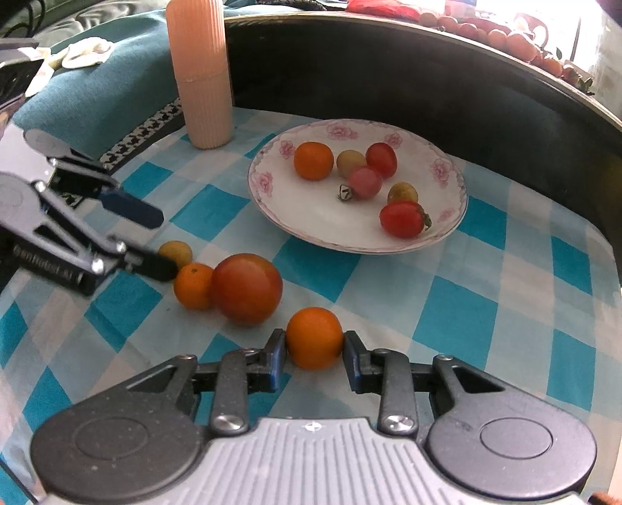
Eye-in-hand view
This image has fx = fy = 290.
Quick one: depth of the small orange at column 315, row 337?

12.6cm

Of the white flowered plate at column 272, row 210 and the big red tomato at column 247, row 288, which sits deeper in the scene?

the white flowered plate

The teal cushion at column 97, row 97 and the mandarin at column 193, row 286: which is further from the camera?

the teal cushion

Can you tell how far the yellowish fruit at column 177, row 251 is from the camera?

18.4cm

